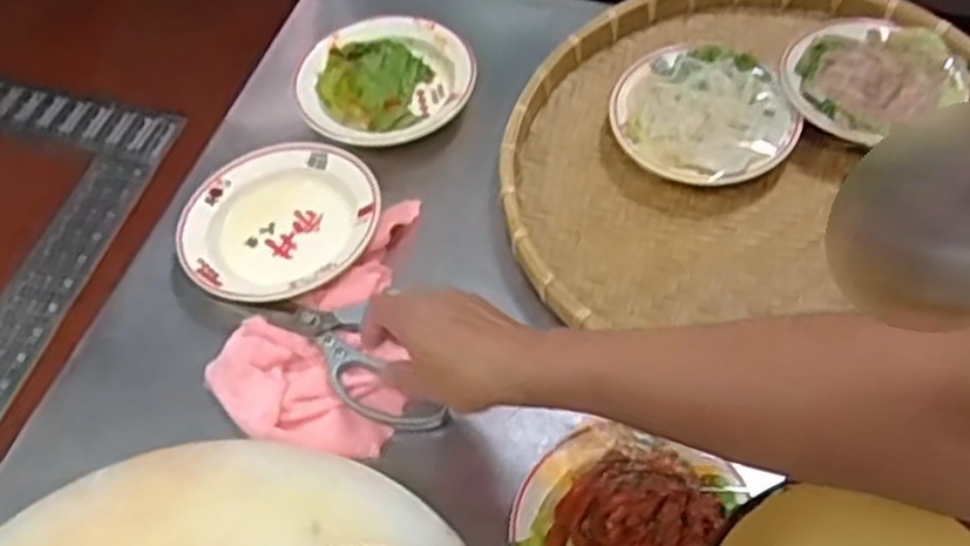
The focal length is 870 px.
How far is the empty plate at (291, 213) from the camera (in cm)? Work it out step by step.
Opposite edges: (177, 221), (379, 221)
Physical span ≈ 15.9 cm
Span in pixels = 379 - 177 = 202 px
Depth = focal length · physical span / span in pixels = 870 · 15.9 / 202 = 68.5 cm
